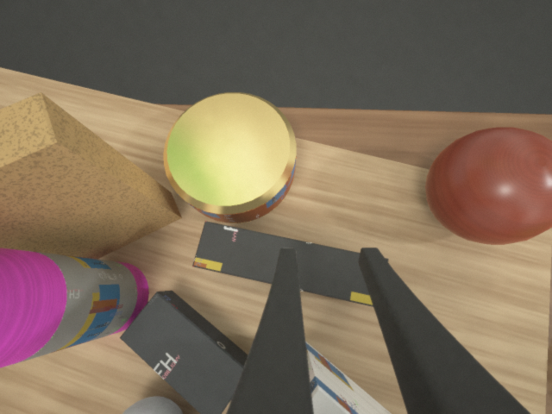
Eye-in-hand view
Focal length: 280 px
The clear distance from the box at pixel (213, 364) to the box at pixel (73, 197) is 4 centimeters.
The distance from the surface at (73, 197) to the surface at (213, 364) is 11 centimeters.
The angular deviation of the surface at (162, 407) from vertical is 11 deg.
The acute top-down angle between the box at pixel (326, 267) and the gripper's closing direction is 12 deg.
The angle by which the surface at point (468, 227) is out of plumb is 11 deg.
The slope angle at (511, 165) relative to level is 23 deg.
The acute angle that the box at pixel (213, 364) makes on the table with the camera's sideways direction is 37 deg.
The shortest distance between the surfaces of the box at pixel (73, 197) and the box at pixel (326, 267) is 3 centimeters.
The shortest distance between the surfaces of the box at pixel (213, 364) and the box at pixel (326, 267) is 3 centimeters.
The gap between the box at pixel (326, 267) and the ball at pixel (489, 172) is 5 centimeters.
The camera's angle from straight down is 15 deg.
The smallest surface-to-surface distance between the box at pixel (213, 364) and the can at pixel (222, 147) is 5 centimeters.
